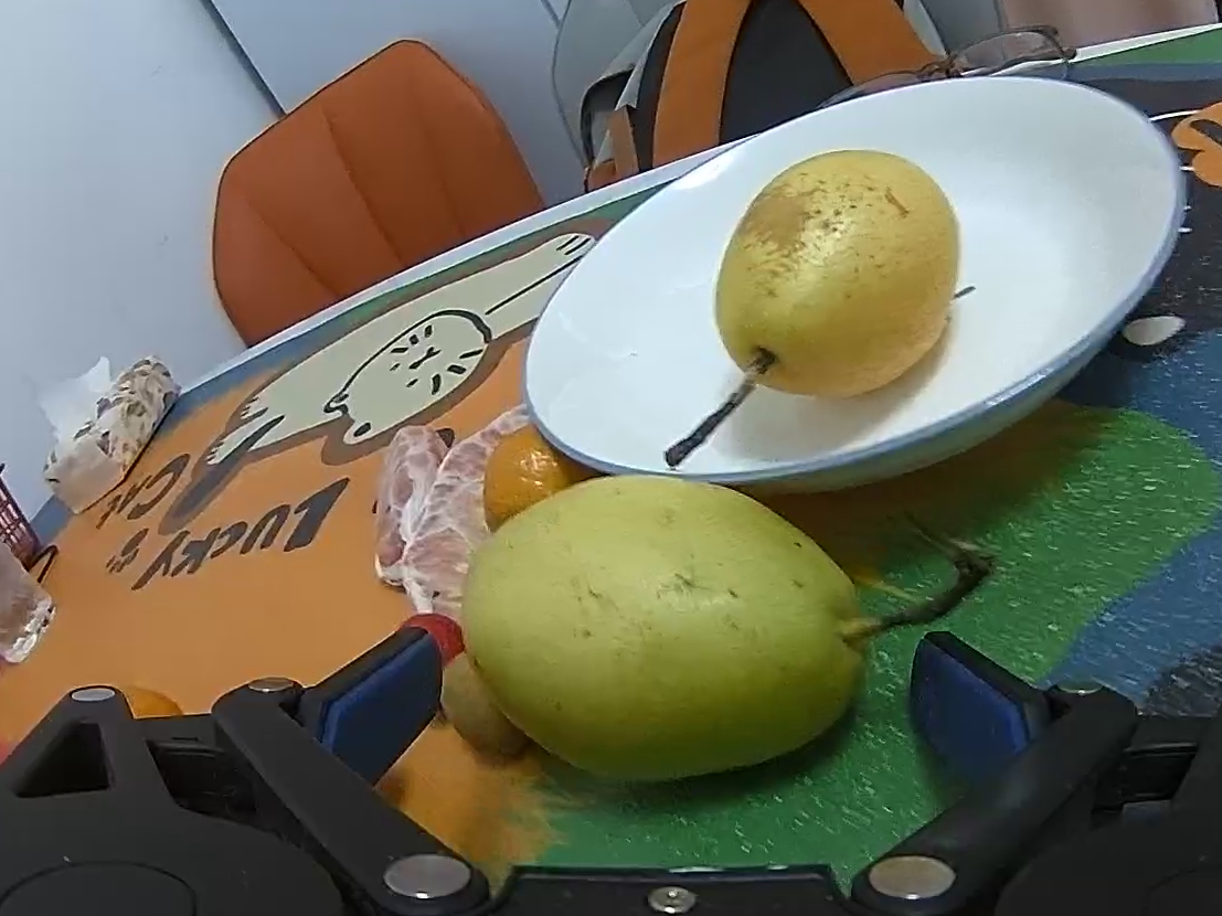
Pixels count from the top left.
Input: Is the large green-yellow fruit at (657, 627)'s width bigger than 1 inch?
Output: yes
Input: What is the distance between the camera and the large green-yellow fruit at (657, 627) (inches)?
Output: approx. 5.3 inches
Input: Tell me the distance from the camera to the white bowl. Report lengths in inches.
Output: approx. 8.9 inches
